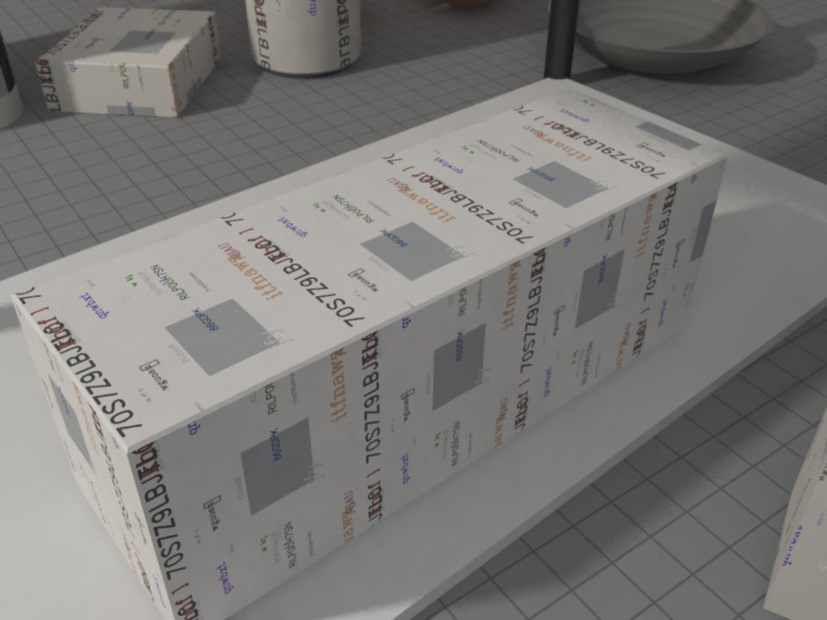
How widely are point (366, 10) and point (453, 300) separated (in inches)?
17.19

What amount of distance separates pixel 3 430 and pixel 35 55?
34.0 cm

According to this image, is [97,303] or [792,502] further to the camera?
[792,502]

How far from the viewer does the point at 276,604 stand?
0.222 meters

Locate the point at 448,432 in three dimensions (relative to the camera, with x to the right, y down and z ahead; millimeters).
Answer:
(10, 35, 242)

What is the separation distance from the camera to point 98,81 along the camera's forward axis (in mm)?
452

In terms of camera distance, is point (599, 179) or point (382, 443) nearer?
point (382, 443)

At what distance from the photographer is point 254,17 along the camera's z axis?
0.489 m

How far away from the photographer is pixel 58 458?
261 mm

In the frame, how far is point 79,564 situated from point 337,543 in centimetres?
6.9

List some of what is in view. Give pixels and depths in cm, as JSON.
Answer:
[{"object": "box", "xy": [131, 62], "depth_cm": 44.7}]

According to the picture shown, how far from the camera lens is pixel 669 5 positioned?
56.6 centimetres

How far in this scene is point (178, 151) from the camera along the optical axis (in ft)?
1.415

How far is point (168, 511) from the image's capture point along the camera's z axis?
0.185 m

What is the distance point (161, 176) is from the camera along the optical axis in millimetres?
411

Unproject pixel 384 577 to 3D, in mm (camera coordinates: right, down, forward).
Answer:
(-8, 71, 228)

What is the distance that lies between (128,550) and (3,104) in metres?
0.315
